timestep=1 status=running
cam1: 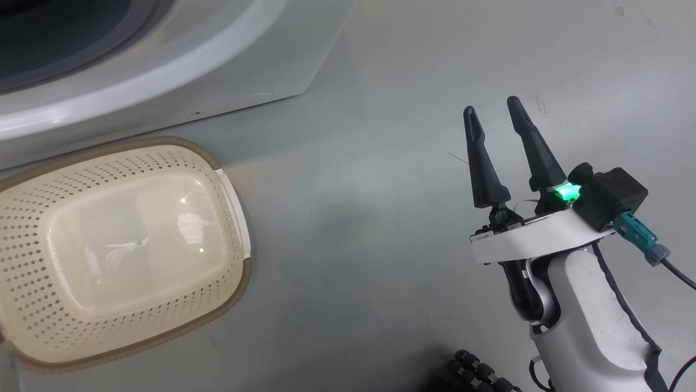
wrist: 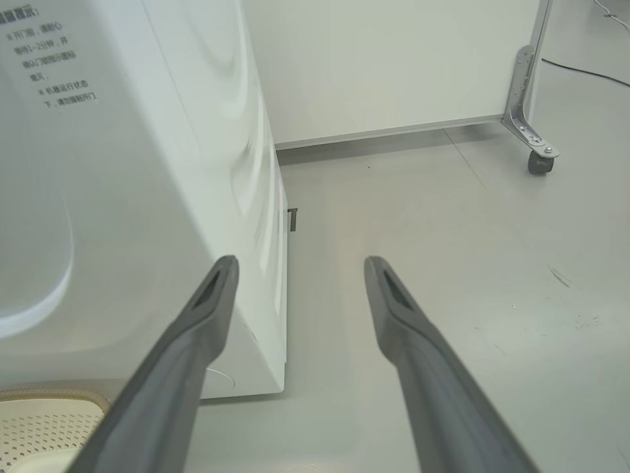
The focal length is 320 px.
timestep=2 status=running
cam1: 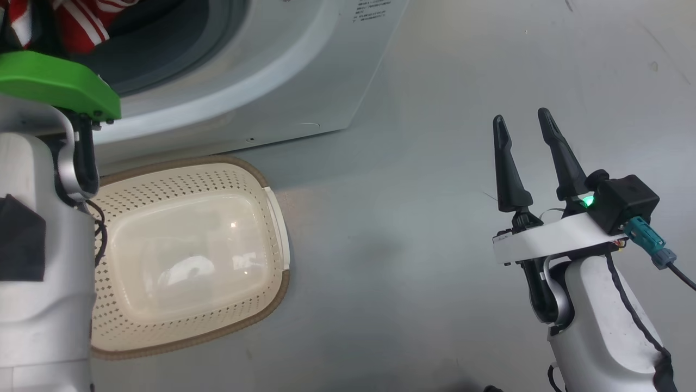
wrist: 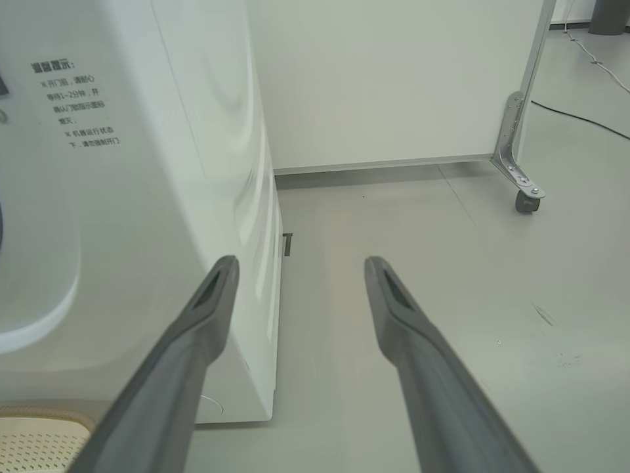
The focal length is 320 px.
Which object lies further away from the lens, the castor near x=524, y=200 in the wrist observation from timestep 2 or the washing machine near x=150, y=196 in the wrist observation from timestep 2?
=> castor
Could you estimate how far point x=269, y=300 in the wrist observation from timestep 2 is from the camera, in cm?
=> 50.5
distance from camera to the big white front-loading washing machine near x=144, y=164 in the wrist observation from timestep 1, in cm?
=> 19.0
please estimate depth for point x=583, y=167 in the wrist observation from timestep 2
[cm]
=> 94.9
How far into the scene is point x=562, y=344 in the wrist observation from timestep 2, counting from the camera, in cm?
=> 52.7
